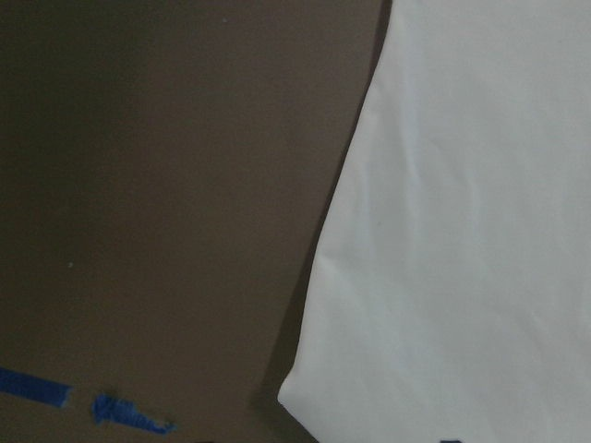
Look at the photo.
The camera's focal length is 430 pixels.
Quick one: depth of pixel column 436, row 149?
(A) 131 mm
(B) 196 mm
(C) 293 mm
B
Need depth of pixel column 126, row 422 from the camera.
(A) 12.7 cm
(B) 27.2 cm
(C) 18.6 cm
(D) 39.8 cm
C
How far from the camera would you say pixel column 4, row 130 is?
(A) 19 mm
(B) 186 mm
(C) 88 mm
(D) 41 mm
B
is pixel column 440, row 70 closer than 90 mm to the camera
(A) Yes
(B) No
B
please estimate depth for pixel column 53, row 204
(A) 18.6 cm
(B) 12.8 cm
A
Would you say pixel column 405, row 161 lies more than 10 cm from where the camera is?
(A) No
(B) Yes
B
